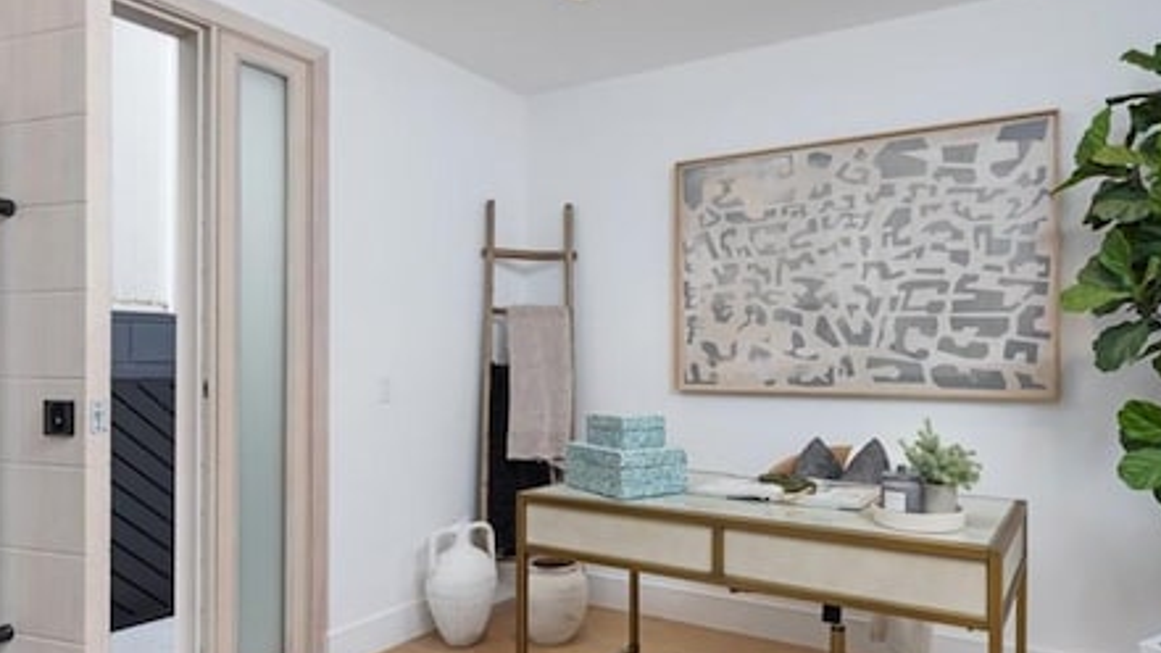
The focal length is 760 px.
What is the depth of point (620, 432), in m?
2.178
